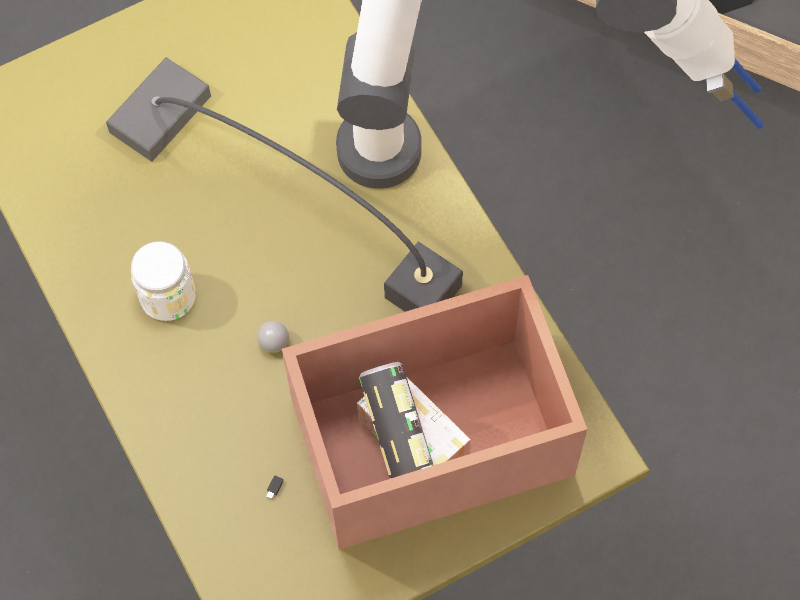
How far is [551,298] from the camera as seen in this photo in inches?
120.82

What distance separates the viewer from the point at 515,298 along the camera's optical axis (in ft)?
6.80

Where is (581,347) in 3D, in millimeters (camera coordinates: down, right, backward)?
(82, 313, -3032)

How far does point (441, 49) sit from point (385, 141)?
108.5cm

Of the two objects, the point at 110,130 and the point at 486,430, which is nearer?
the point at 486,430

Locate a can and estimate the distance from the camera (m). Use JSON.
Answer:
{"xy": [395, 419], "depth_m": 2.016}

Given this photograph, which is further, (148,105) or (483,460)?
(148,105)

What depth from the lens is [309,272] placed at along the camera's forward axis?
224.7cm

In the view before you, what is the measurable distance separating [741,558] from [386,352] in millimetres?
1036

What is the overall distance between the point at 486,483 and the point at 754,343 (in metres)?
1.12

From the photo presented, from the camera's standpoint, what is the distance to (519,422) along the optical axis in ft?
7.09

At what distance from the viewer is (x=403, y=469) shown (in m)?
2.01

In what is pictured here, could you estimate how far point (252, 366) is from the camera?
7.206 feet

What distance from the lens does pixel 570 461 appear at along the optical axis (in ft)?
6.81

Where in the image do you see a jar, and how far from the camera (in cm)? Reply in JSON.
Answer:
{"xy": [162, 281], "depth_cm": 213.8}

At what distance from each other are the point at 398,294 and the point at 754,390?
3.364 feet

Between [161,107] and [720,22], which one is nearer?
[720,22]

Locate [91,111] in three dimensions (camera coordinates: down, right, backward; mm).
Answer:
(-251, -411, -2344)

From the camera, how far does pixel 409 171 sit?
2281 millimetres
